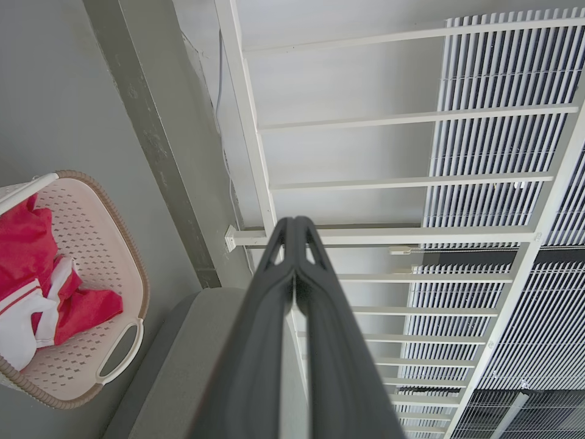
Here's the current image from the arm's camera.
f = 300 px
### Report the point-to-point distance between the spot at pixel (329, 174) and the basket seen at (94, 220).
82.2 cm

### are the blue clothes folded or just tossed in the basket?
The clothes aren't blue, they're red and white, and they look tossed in.

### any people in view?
No, there's nobody in view.

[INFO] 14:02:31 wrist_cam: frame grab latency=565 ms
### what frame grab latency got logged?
565 ms

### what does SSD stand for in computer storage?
Solid-state drive

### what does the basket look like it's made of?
It looks like molded plastic with small holes in it.

